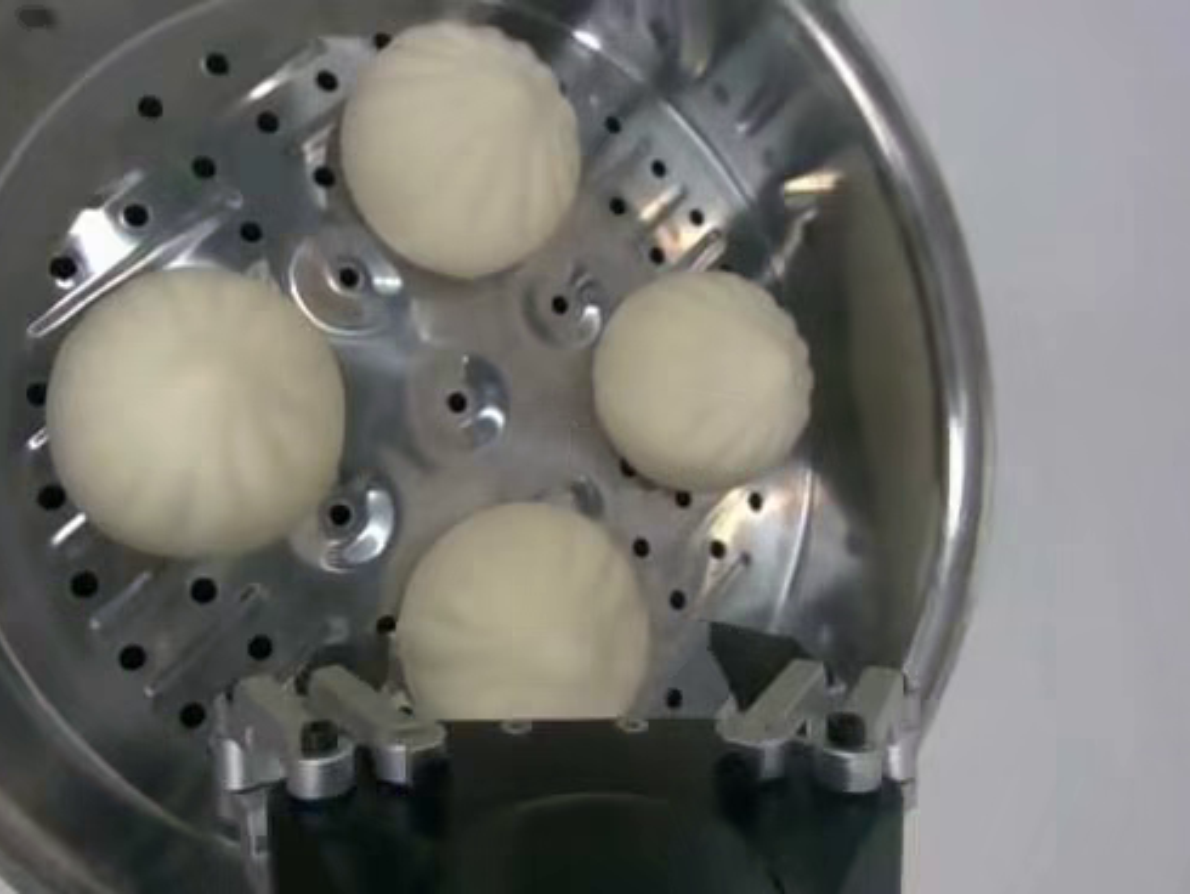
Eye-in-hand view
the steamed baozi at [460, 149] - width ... 2.8 inches.
